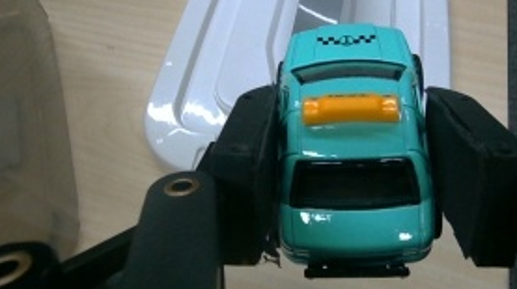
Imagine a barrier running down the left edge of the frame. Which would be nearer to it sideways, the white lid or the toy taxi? The white lid
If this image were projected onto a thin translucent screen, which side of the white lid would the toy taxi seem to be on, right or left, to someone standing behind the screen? Left
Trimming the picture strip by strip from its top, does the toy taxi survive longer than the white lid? Yes
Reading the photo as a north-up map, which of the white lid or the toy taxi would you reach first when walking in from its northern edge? The white lid
